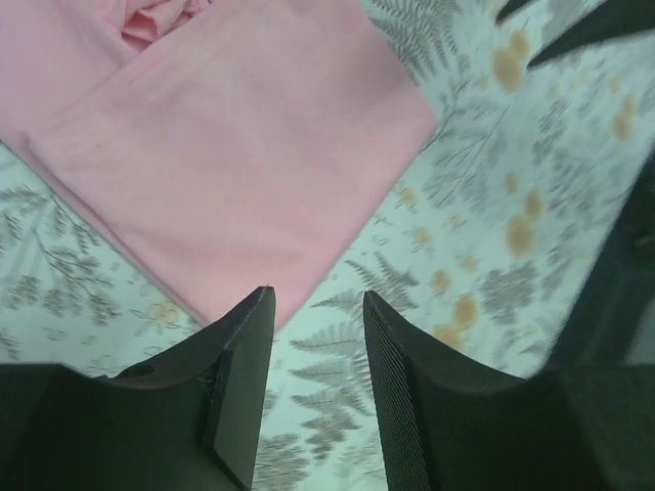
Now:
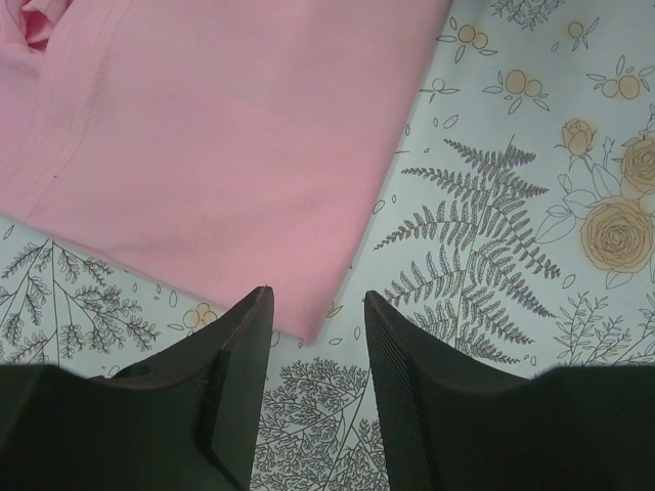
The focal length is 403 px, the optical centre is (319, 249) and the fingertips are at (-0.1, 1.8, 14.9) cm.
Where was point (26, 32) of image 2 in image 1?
[125, 23]
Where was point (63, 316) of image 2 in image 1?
[26, 266]
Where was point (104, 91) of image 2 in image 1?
[169, 103]
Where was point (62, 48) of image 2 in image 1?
[160, 58]
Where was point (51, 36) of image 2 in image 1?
[154, 43]
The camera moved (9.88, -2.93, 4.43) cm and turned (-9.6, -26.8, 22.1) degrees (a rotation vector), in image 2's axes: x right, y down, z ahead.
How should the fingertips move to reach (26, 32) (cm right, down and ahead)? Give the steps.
In image 1: (125, 23)
Lens distortion: small
With the camera's turn undone = (125, 23) rotated by (9.6, 26.8, -22.1) degrees = (239, 22)
Shift in x = 239 - 26 = 213 px
Pixels from centre = 239 - 319 = -80 px
Depth = (focal length · move right - pixels from centre · move ahead) / shift = (403 · 9.88 - (-80) · 4.43) / 213 = (3981.64 - (-354.4)) / 213 = 4336.04 / 213 = 20.4 cm
Right of the camera ≈ -15.1 cm
Down from the camera ≈ -11.2 cm
From the fingertips = (right, down, depth) - fingertips = (-15.1, -11.2, 20.4) - (-0.1, 1.8, 14.9) = (-15.0, -13.0, 5.5) cm
Is that point where the fingertips would close? no
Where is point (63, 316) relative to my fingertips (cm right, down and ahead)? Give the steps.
In image 1: (26, 266)
Lens distortion: small
With the camera's turn undone = (26, 266) rotated by (9.6, 26.8, -22.1) degrees = (261, 259)
Shift in x = 261 - 63 = 198 px
Pixels from centre = 261 - 319 = -58 px
Depth = (focal length · move right - pixels from centre · move ahead) / shift = (403 · 9.88 - (-58) · 4.43) / 198 = (3981.64 - (-256.94)) / 198 = 4238.58 / 198 = 21.4 cm
Right of the camera ≈ -13.8 cm
Down from the camera ≈ 3.6 cm
From the fingertips = (right, down, depth) - fingertips = (-13.8, 3.6, 21.4) - (-0.1, 1.8, 14.9) = (-13.7, 1.8, 6.5) cm
Is that point where the fingertips would close? no
